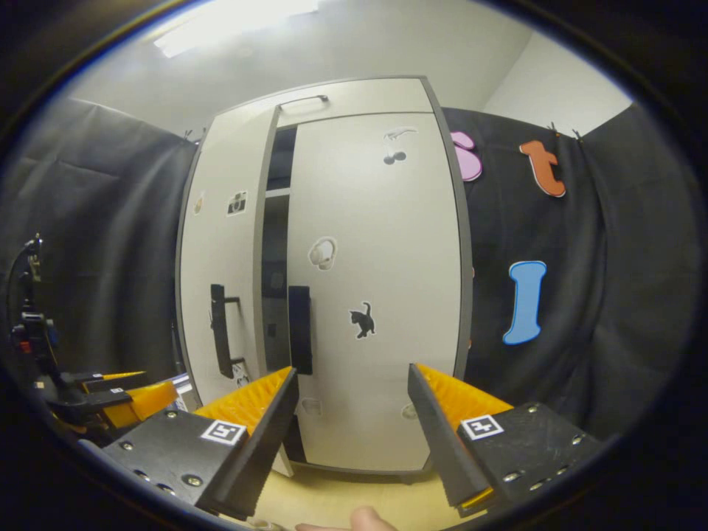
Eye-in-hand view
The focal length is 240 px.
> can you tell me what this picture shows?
a fisheye view past two black and orange gripper jaws of a pale cabinet with stickers on its doors, with black curtains and colourful letters around it.
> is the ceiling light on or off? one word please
on
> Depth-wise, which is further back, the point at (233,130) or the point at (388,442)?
point at (233,130)
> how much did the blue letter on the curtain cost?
i can't tell its price from a photo.
